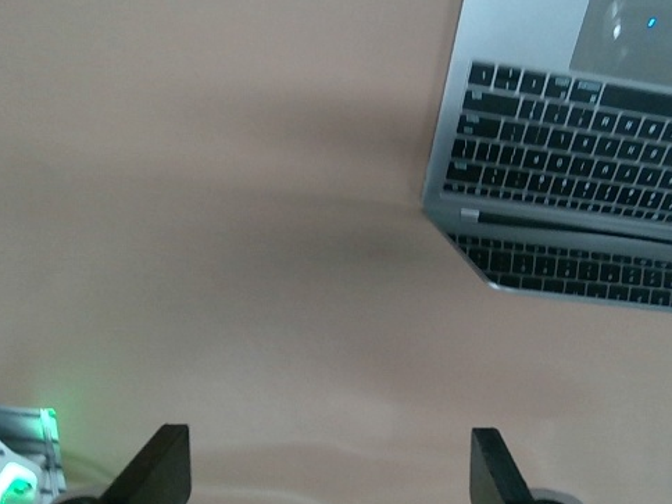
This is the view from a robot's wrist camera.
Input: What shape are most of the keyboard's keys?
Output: Roughly square
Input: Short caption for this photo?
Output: Open laptop on a beige surface, seen from a gripper
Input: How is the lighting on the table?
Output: The lighting is dim and uneven, with soft shadows across the surface.
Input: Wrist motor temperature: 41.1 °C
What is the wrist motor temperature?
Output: 41.1 °C
Input: which one is more distant the point at (200, 292) or the laptop at (612, 135)
Output: the point at (200, 292)
Input: Nearer to camera: the point at (231, 253), or the point at (625, 125)?
Output: the point at (625, 125)
